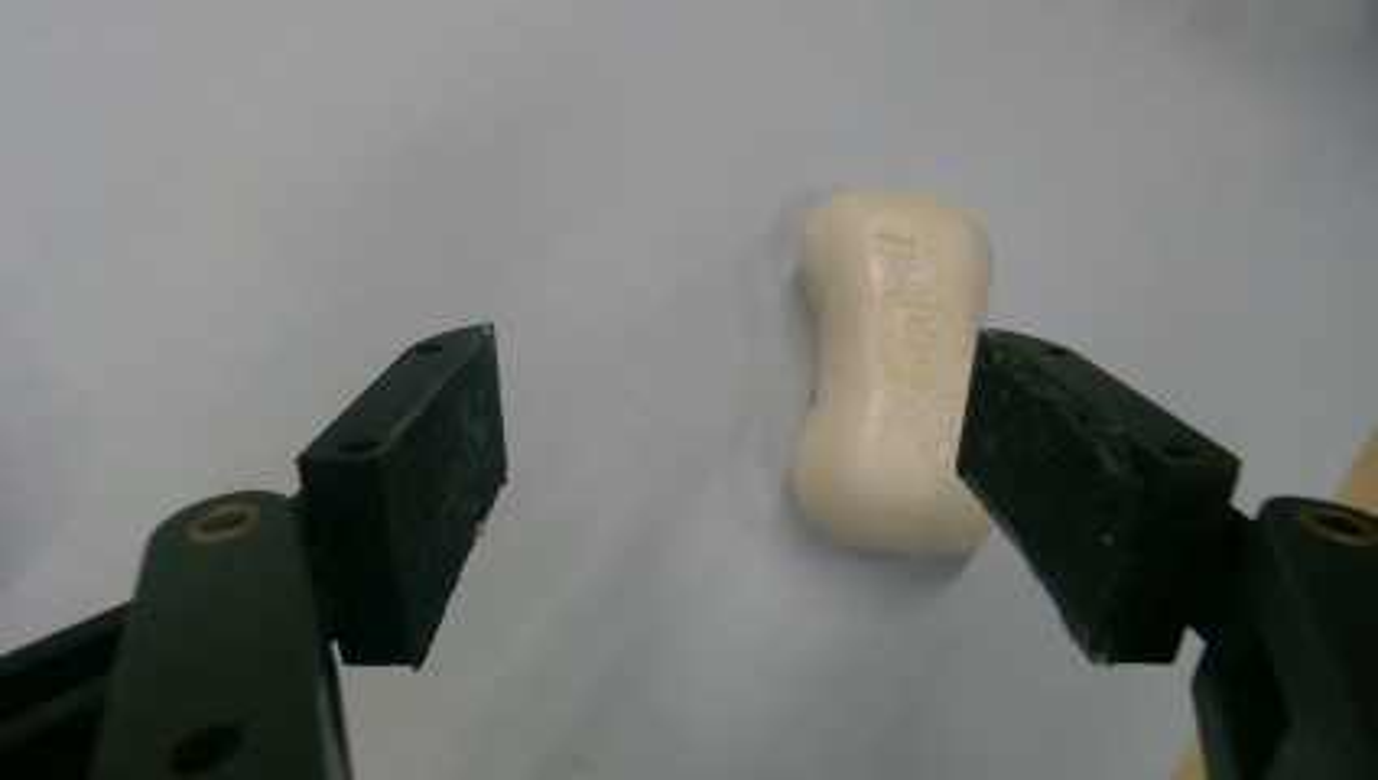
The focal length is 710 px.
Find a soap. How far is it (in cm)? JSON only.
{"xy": [888, 391], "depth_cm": 16.3}
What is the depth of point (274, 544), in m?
0.066
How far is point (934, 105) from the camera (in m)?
0.225
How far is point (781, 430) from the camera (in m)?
0.191
